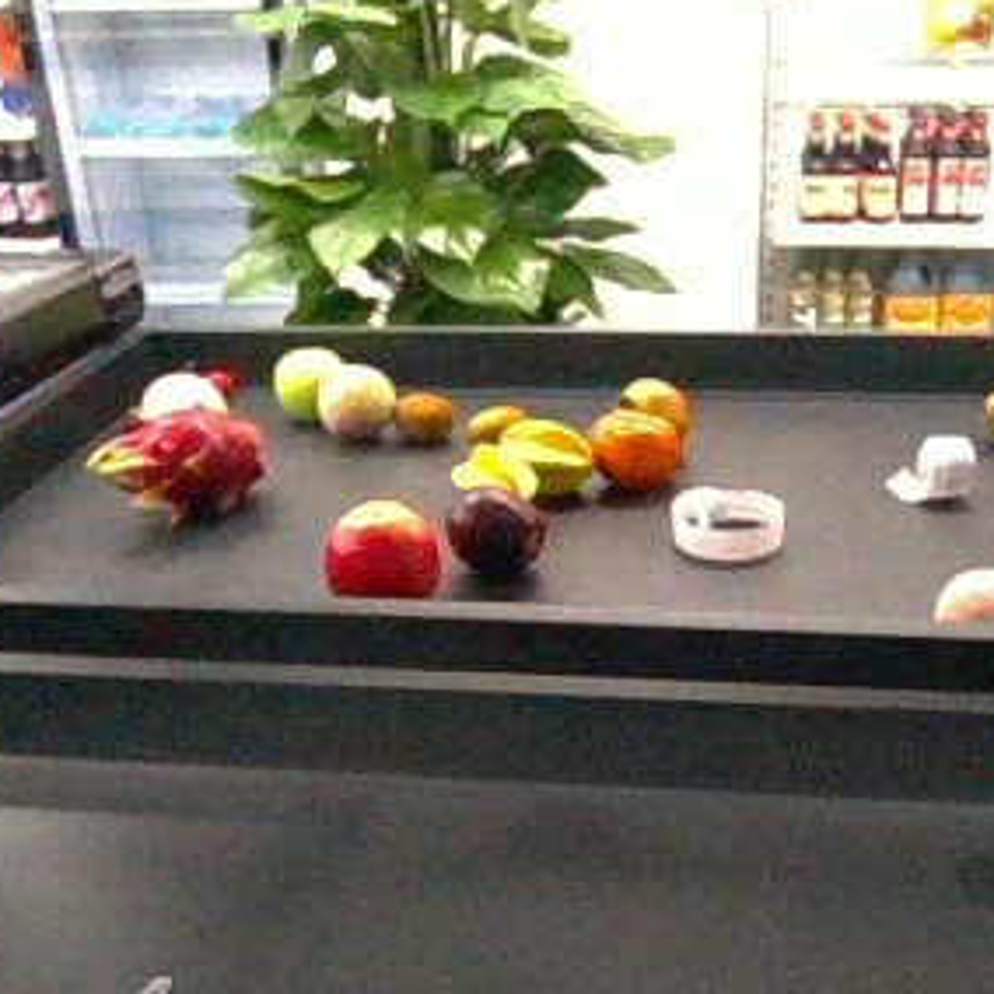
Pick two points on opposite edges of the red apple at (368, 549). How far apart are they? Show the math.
True size ≈ 8.8 cm
Edge pixels: (327, 549), (439, 549)
Apparent size = 439 - 327 = 112 px
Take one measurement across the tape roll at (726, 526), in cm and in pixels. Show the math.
True size ≈ 9.4 cm
Edge pixels: (673, 525), (782, 525)
Apparent size = 782 - 673 = 109 px
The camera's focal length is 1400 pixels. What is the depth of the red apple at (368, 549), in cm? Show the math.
Depth = focal length · true size / apparent size = 1400 · 8.8 / 112 = 110.0 cm
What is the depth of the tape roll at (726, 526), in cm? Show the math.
Depth = focal length · true size / apparent size = 1400 · 9.4 / 109 = 120.7 cm
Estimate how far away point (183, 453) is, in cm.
125.6
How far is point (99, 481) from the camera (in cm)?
136.6
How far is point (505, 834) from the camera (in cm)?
86.9
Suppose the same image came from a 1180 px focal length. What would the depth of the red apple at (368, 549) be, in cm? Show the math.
Depth = focal length · true size / apparent size = 1180 · 8.8 / 112 = 92.7 cm
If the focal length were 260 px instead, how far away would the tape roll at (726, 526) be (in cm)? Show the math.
Depth = focal length · true size / apparent size = 260 · 9.4 / 109 = 22.4 cm
